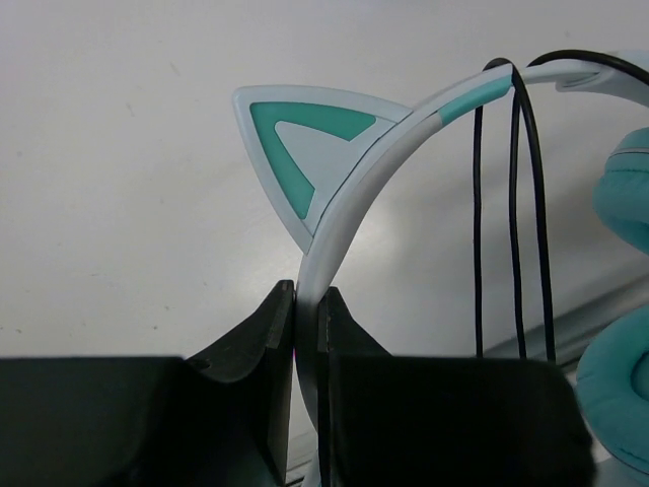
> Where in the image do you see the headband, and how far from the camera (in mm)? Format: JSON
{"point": [350, 218], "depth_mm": 119}
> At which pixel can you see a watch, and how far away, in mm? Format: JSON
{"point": null, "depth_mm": null}
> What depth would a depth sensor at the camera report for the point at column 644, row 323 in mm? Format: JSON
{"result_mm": 167}
